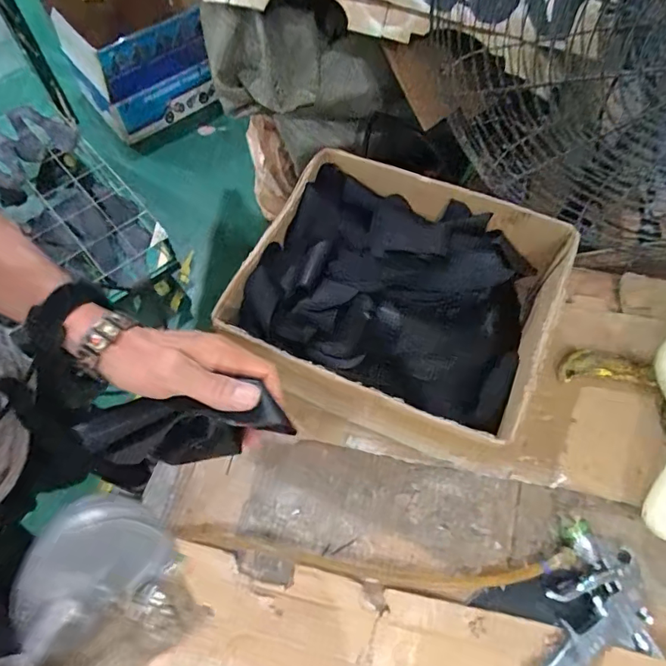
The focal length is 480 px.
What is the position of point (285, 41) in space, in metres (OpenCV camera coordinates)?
(-0.085, -0.517, 0.844)

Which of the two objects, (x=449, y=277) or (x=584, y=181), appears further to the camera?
(x=584, y=181)

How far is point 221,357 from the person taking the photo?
350 mm

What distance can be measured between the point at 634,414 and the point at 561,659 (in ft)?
0.926

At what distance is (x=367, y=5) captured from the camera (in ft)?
2.515

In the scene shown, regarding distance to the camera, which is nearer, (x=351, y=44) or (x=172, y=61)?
(x=351, y=44)

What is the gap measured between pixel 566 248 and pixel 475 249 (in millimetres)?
98

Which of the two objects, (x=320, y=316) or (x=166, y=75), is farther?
(x=166, y=75)

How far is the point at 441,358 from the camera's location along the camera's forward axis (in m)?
0.507

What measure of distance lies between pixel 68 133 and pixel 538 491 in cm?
166.7

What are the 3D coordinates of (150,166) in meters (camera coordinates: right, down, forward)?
(-0.712, -0.650, 1.855)

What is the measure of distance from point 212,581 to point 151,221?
3.858 feet

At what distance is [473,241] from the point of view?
56.2 centimetres

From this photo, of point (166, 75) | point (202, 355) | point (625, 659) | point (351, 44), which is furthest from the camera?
point (166, 75)

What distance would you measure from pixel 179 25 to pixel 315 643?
1.882 m

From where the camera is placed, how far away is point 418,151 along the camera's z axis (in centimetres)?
96.5

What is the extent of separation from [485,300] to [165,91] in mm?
1666

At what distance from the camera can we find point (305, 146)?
1.169m

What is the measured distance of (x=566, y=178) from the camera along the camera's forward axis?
730mm

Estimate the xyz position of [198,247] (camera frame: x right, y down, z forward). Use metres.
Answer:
(-0.522, -0.332, 1.848)

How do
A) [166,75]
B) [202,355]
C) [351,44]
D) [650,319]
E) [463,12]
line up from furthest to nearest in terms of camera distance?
[166,75] > [351,44] > [463,12] > [650,319] > [202,355]

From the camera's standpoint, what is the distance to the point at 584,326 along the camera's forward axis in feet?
2.095

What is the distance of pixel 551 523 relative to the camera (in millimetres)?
538
